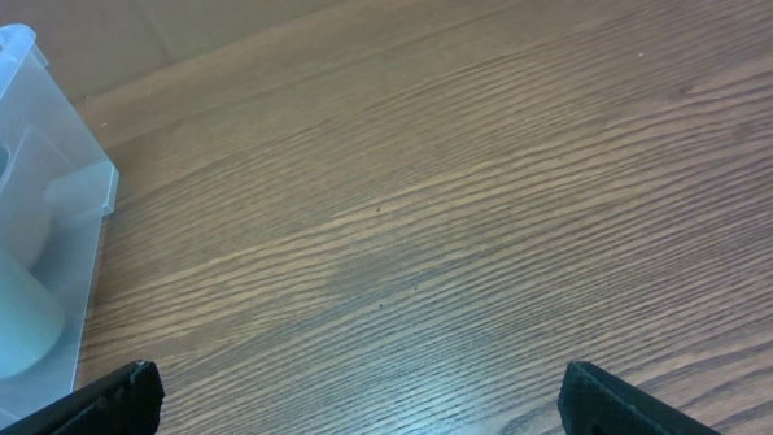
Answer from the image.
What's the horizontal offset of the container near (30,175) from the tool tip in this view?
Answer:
21.9 cm to the left.
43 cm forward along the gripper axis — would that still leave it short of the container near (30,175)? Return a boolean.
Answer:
False
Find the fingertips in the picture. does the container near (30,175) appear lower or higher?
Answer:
Higher.
